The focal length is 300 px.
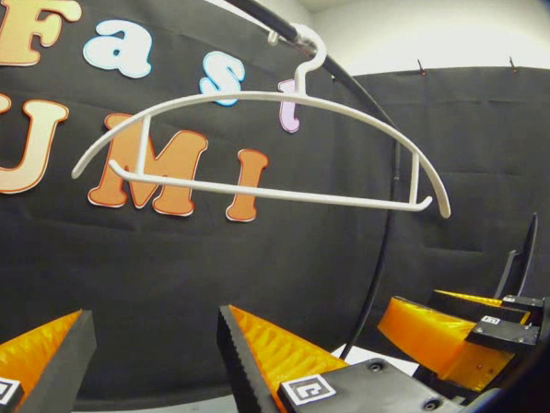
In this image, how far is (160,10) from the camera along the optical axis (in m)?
0.79

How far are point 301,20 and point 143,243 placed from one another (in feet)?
7.64

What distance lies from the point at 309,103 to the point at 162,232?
0.71 metres

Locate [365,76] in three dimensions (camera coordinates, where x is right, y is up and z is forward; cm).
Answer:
(56.5, 75.7, 144.6)

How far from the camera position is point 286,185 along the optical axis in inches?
48.00

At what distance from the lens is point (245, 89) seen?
40.75 inches

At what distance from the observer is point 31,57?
1.603 ft

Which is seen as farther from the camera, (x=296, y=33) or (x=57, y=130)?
(x=57, y=130)

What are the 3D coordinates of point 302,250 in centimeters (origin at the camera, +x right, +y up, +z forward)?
(12.9, -21.2, 128.1)

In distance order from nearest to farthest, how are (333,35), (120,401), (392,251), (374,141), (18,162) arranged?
(18,162), (120,401), (392,251), (374,141), (333,35)

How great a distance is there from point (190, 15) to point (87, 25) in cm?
43.0

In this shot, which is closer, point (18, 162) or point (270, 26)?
point (270, 26)

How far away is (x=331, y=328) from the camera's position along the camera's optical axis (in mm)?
1459

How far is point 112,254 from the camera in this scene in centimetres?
73.6

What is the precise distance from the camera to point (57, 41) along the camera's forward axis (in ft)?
1.77

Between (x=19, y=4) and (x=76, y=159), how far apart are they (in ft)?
2.05

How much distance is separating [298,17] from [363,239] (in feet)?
6.45

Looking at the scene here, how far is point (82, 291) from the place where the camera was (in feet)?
2.23

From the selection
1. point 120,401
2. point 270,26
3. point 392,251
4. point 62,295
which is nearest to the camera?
point 270,26

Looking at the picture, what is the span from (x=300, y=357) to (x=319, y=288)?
53.23 inches

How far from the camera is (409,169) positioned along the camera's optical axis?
3.761 ft

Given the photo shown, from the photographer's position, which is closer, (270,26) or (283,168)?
(270,26)

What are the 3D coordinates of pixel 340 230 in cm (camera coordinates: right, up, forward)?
(33.7, -13.4, 146.7)
